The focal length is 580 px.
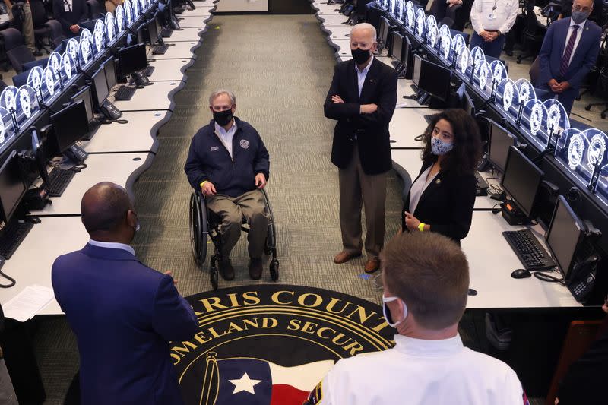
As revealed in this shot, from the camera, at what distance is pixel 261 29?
40.1ft

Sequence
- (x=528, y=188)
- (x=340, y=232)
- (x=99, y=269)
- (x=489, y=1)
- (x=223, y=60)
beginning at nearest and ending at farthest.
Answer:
(x=99, y=269), (x=528, y=188), (x=340, y=232), (x=489, y=1), (x=223, y=60)

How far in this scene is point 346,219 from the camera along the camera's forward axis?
167 inches

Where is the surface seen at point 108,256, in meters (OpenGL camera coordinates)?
(-0.66, -0.18, -1.97)

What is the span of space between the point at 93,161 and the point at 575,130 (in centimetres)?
350

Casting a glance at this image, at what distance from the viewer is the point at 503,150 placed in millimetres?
3959

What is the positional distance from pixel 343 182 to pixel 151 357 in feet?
7.57

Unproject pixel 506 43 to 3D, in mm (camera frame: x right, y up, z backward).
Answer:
(3595, 2820, -10367)

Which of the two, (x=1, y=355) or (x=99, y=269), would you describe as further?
(x=1, y=355)

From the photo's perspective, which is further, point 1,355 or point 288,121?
point 288,121

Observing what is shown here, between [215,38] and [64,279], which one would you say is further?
[215,38]

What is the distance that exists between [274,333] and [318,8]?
8893mm

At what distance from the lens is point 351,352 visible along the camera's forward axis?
3.56m

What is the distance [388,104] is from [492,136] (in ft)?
2.98

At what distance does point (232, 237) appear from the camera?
13.0ft

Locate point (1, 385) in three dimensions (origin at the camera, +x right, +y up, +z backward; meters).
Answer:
(-1.38, -0.84, -2.67)

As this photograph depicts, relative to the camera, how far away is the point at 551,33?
18.6 feet

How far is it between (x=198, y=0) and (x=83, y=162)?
8.78 m

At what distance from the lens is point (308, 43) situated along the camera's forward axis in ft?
36.3

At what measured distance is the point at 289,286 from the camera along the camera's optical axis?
4.17m

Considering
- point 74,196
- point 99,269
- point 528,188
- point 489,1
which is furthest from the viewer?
point 489,1

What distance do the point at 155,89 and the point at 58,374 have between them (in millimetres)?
3797

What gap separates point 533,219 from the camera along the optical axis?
365 cm
